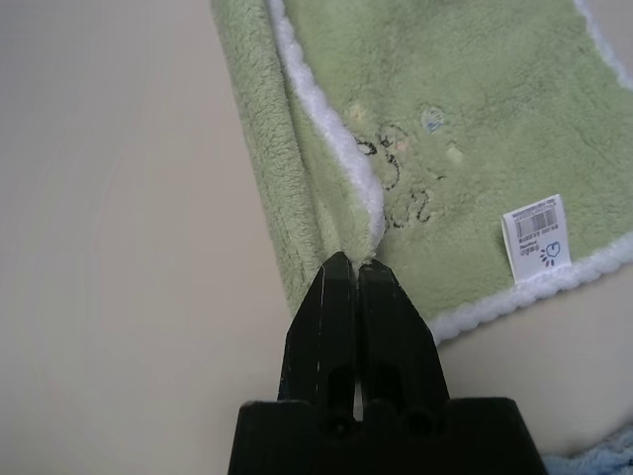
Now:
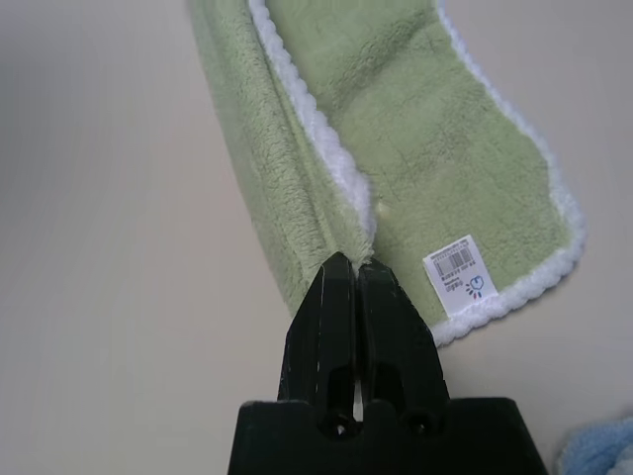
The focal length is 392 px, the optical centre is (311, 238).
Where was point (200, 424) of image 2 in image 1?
[118, 396]
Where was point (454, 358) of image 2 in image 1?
hidden
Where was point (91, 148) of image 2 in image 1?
[15, 48]
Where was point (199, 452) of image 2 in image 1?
[114, 427]
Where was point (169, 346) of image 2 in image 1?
[92, 307]
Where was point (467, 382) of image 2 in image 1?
hidden
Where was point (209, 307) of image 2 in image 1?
[143, 267]
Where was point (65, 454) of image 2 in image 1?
out of view
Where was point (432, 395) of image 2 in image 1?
on the gripper
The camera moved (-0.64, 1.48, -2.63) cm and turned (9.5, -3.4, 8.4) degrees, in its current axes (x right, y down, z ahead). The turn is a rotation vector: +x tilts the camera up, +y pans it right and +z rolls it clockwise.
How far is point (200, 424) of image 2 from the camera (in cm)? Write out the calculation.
In image 1: (118, 396)
Lens distortion: small
Without the rotation = (118, 396) rotated by (-9.5, 3.4, -8.4) degrees = (161, 500)
Parallax in y = 500 - 424 = 76 px
Pixels from centre = 500 - 238 = 262 px
Depth = (focal length · move down - pixels from centre · move ahead) / parallax = (392 · 1.48 - 262 · (-2.63)) / 76 = (580.16 - (-689.06)) / 76 = 1269.22 / 76 = 16.7 cm
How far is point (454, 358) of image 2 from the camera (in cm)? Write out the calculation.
In image 1: hidden, so can't triangulate
Estimated depth ≈ 16.7 cm
